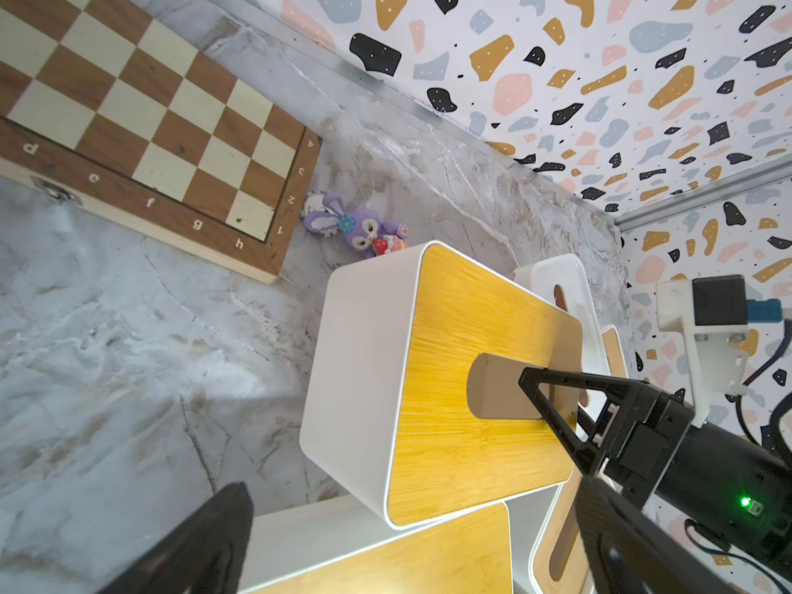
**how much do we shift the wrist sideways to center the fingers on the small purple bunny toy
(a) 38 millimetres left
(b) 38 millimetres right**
(a) 38 millimetres left

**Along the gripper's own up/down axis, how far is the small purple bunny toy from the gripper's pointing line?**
9 millimetres up

